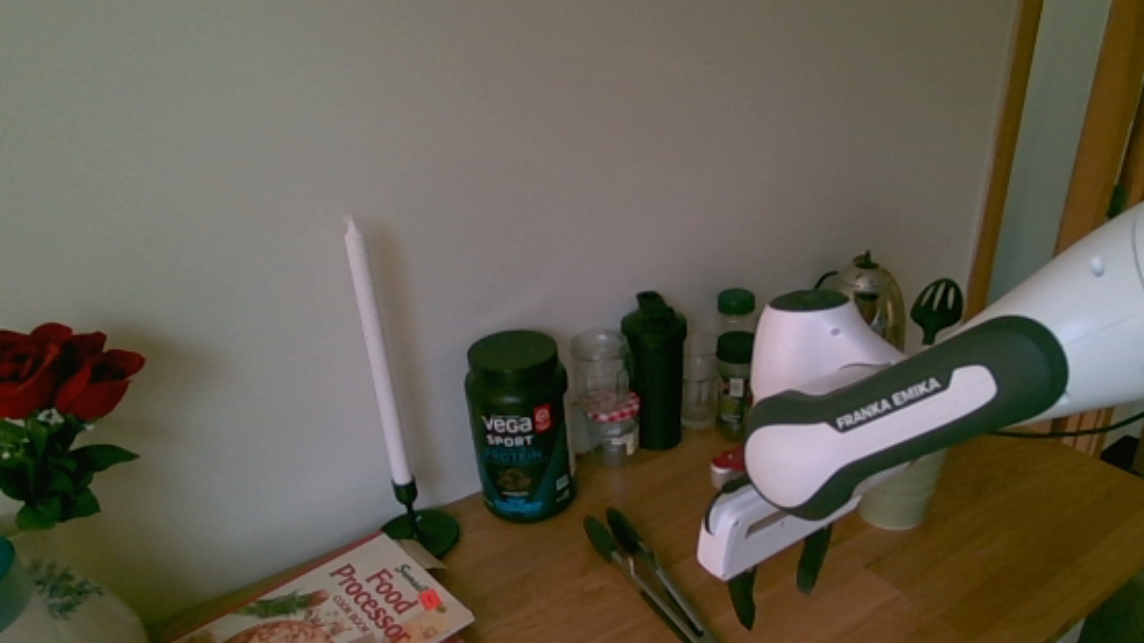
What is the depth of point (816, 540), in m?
0.855
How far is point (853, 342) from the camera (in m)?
0.670
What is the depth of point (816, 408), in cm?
58.3
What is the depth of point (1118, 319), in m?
0.455
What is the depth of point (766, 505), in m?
0.759
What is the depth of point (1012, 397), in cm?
48.3
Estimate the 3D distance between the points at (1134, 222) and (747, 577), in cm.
47.3
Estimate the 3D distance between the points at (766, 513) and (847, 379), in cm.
18.1
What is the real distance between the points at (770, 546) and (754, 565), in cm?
2.6
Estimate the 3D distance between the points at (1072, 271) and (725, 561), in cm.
39.7
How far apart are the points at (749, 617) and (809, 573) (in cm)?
9.0
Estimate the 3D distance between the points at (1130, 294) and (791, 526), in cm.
41.2
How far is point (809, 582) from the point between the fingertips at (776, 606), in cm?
4.5
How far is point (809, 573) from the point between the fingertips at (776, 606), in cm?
5.0
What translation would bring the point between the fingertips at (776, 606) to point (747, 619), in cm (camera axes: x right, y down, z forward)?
-3.5, 0.3, -4.0
